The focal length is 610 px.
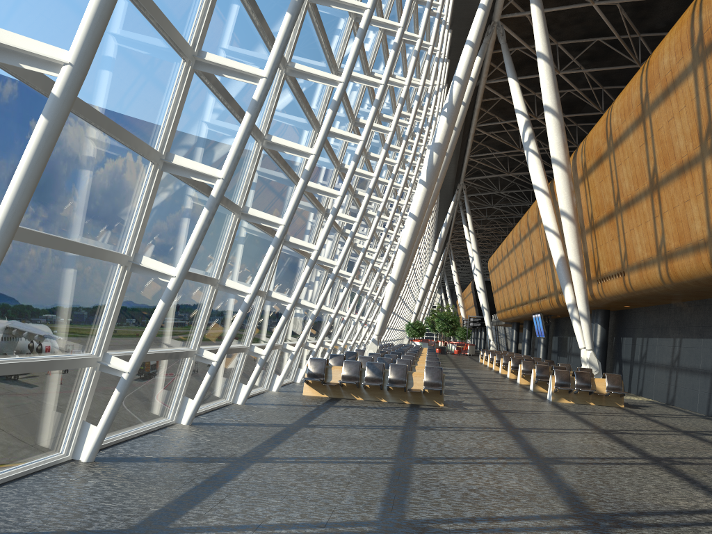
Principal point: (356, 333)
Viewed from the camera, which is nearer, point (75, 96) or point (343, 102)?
point (75, 96)

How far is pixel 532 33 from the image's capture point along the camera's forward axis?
30869mm

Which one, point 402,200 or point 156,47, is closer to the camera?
point 156,47

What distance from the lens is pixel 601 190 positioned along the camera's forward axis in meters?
17.8

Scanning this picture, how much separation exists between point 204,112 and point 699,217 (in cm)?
993

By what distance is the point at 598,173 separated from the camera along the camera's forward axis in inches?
702

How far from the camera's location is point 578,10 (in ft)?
94.9

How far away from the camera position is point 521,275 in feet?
112

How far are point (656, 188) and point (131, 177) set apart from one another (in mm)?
12092

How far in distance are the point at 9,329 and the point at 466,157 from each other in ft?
139

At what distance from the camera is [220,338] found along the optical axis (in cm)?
1029

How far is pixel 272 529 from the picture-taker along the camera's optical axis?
4.77 meters

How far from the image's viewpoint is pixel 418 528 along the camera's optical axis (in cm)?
503

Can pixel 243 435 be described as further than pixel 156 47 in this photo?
Yes

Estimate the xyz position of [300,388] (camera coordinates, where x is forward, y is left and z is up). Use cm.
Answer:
(1576, 142, -141)

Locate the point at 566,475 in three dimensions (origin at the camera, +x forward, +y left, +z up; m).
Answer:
(7.43, -2.55, -1.73)

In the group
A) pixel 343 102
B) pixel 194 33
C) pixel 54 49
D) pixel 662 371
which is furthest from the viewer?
pixel 662 371

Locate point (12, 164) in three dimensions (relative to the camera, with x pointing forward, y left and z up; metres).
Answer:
(4.52, 2.54, 1.25)

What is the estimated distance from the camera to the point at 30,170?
3.69m

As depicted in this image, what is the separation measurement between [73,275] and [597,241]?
55.7 ft

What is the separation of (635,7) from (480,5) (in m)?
14.3

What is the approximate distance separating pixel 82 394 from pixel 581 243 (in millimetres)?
17743

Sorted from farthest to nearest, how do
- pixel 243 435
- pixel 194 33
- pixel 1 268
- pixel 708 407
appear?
pixel 708 407 > pixel 243 435 > pixel 194 33 > pixel 1 268
